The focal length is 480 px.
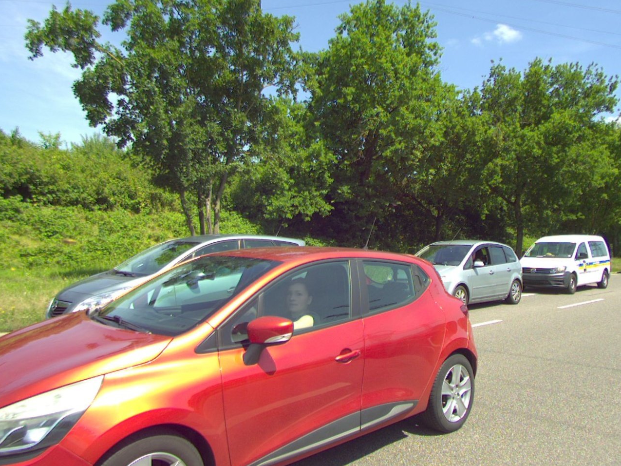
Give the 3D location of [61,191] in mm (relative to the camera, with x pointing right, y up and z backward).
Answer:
(-10665, 1705, -20400)

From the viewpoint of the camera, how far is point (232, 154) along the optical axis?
1316cm

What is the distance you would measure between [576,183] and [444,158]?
7.99 metres

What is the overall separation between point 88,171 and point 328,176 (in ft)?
40.5

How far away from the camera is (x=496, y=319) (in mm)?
9599

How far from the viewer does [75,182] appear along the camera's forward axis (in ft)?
69.0

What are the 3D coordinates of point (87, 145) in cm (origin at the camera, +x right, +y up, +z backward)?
(-1167, 439, -2494)

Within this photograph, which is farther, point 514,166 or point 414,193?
point 414,193

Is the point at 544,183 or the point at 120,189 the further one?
the point at 544,183

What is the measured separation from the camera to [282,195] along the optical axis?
24.6 m

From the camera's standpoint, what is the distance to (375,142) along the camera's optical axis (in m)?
27.7

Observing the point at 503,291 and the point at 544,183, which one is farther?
the point at 544,183

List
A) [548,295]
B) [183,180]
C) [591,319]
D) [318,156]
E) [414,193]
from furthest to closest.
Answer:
1. [414,193]
2. [318,156]
3. [548,295]
4. [183,180]
5. [591,319]

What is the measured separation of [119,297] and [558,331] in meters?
7.37

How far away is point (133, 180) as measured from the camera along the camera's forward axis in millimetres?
22685

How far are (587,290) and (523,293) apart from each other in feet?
9.08

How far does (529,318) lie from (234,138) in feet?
28.0

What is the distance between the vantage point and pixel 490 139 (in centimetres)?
2351

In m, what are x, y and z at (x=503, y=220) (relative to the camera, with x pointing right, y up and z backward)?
(16.98, 1.07, -43.17)

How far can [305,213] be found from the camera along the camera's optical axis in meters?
24.6

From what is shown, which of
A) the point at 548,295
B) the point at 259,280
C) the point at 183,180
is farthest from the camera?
the point at 548,295

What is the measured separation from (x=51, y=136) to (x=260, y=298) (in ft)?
77.0

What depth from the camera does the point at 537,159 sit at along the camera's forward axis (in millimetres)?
26149
